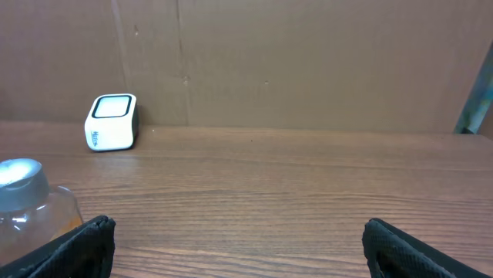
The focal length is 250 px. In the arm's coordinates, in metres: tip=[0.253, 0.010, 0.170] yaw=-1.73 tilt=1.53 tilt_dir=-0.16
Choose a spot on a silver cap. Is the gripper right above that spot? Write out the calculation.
Silver cap: pixel (25, 188)
Where the gripper would land: below the picture
Gap right in the picture: about -0.147 m
Gap up in the picture: about 0.063 m
Picture right, in the arm's axes = (cos(yaw), sin(yaw)) = (cos(-1.73), sin(-1.73)) = (-0.159, -0.987)
Picture up, in the arm's axes = (-sin(yaw), cos(yaw)) = (0.987, -0.159)
Move = gap right * picture right + gap up * picture up = -0.147 * (-0.159, -0.987) + 0.063 * (0.987, -0.159) = (0.086, 0.135) m
New position = tip + move = (0.253, 0.010) + (0.086, 0.135) = (0.339, 0.145) m
Length of the move = sqrt(0.086^2 + 0.135^2) = 0.160 m
Lined up (within 0.02 m)? 0.160 >= 0.02, so no
